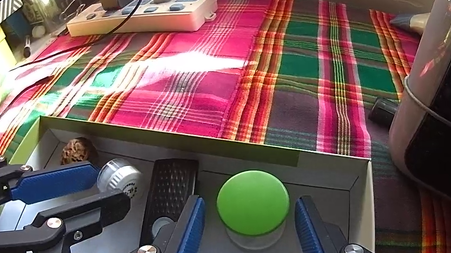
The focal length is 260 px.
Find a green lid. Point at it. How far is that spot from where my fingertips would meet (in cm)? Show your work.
Where the fingertips would meet: pixel (249, 208), depth ~ 12.9 cm
Green lid: pixel (252, 203), depth ~ 11.2 cm
Ahead = object depth - fingertip depth = 11.2 - 12.9 = -1.7 cm
Right of the fingertips ~ 0.1 cm
Down from the fingertips ~ -0.7 cm
Total distance = sqrt(ahead**2 + right**2 + down**2) = sqrt((-1.7)**2 + 0.1**2 + (-0.7)**2) = 1.8 cm
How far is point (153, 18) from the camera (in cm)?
27.7
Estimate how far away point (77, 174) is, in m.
0.129
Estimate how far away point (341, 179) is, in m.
0.134
